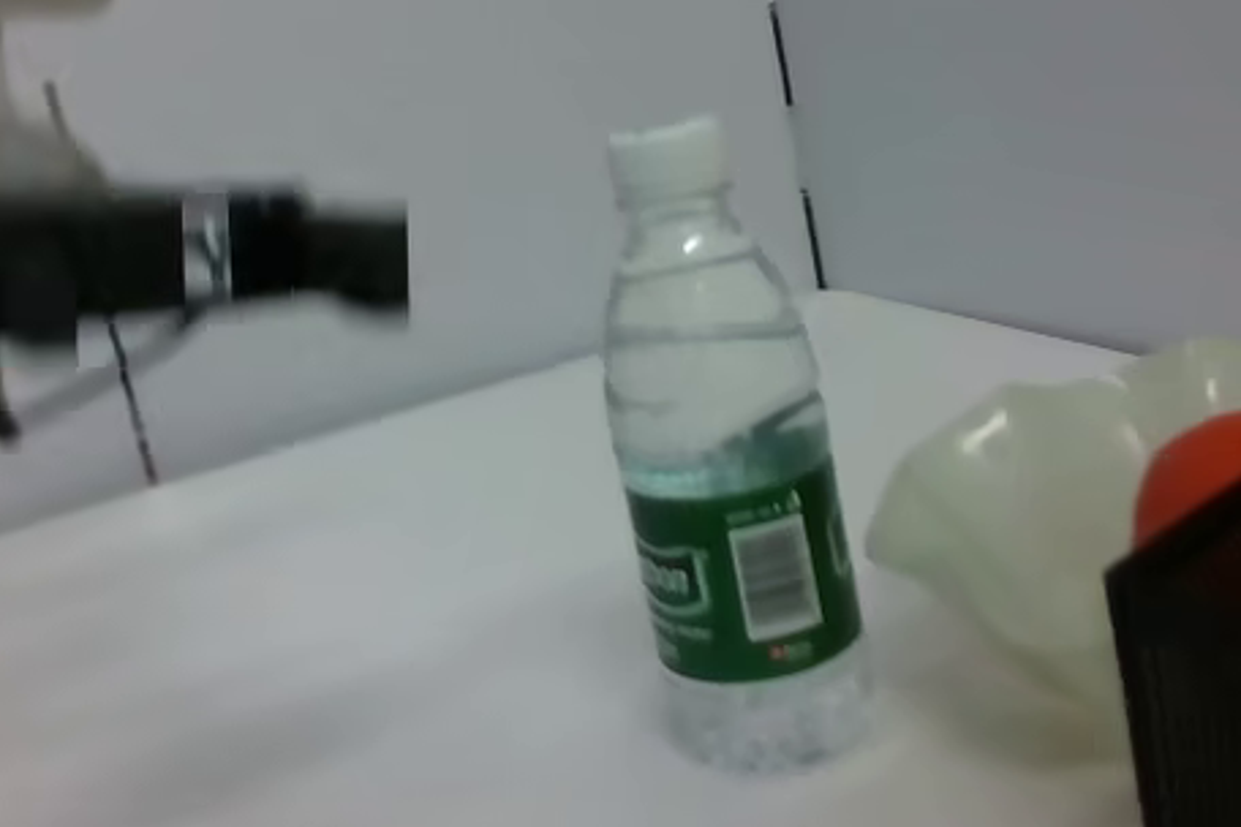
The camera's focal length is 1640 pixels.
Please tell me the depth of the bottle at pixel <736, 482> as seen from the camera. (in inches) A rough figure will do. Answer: About 17in.
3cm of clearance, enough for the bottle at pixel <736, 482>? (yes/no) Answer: No.
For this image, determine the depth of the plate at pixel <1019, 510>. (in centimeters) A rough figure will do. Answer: About 52cm.
